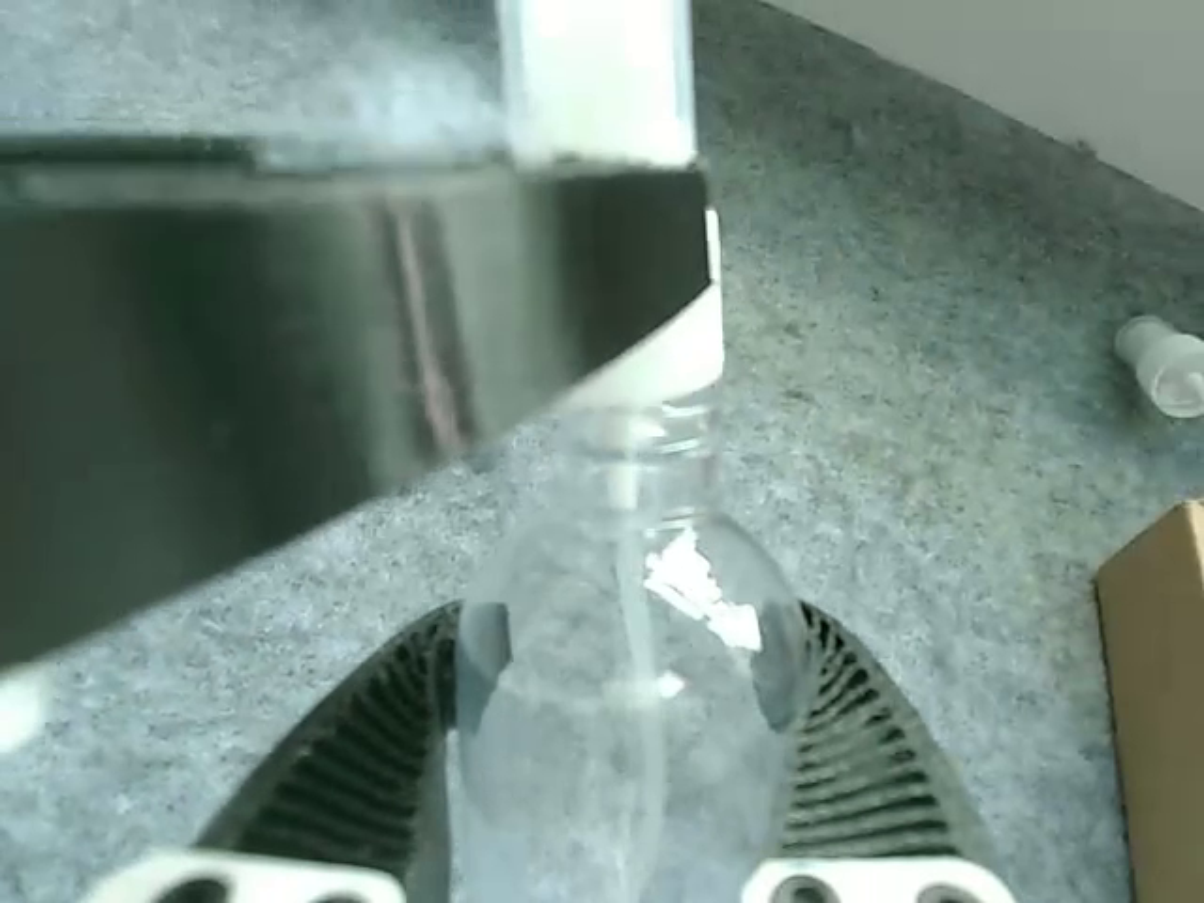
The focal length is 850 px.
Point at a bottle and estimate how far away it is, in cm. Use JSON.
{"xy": [636, 663], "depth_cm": 8.7}
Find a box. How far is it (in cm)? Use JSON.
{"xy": [1152, 584], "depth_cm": 22.2}
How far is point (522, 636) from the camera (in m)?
0.094
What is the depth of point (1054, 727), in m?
0.220
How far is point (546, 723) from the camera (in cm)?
9.1
